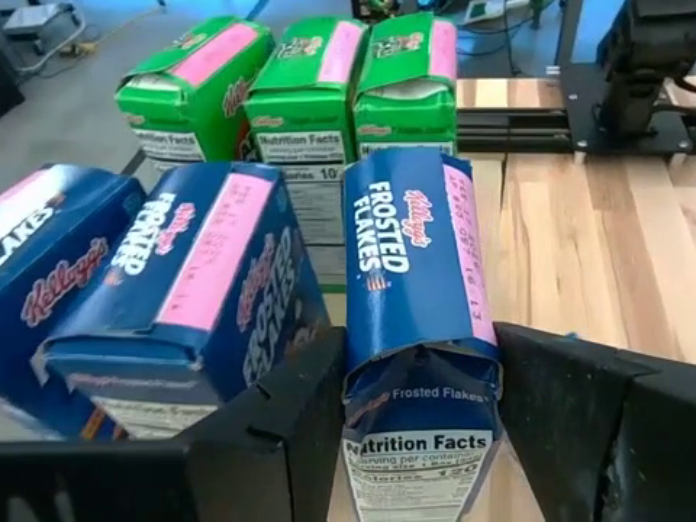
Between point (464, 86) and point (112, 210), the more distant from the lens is point (464, 86).
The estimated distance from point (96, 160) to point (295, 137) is two hundred forty-four centimetres.
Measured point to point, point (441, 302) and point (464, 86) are sixty-eight centimetres apart.
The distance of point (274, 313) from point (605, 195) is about forty-eight centimetres.
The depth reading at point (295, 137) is nineteen centimetres.
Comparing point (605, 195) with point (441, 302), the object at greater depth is point (605, 195).
